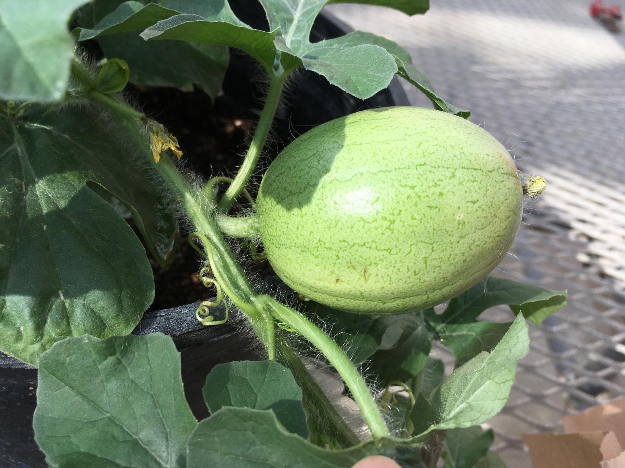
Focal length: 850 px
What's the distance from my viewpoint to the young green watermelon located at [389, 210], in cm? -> 26.1 cm.
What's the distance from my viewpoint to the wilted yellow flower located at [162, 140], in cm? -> 29.4 cm.
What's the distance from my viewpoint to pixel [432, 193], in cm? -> 26.2 cm.
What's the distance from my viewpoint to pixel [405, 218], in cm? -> 26.1 cm.
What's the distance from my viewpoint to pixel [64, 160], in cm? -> 29.9 cm.
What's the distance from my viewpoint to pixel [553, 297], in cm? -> 33.4 cm.
